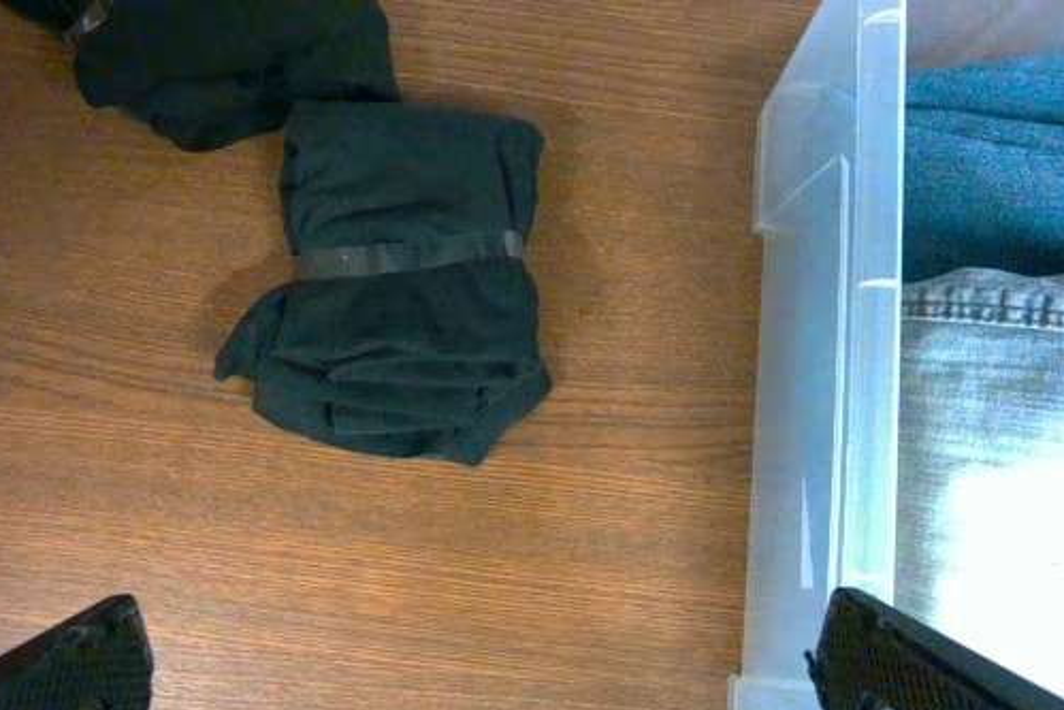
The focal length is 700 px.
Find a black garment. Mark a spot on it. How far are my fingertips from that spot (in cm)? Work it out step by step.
Where the fingertips would meet: at (483, 631), depth ≈ 9.5 cm
Black garment: at (387, 355), depth ≈ 28.7 cm
Ahead = object depth − fingertip depth = 28.7 − 9.5 = 19.2 cm
Right of the fingertips ≈ -4.2 cm
Down from the fingertips ≈ -4.7 cm
Total distance = √(ahead² + right² + down²) = √(19.2² + (-4.2)² + (-4.7)²) = 20.2 cm
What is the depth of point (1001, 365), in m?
0.233
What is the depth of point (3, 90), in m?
0.344
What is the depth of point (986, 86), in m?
0.278
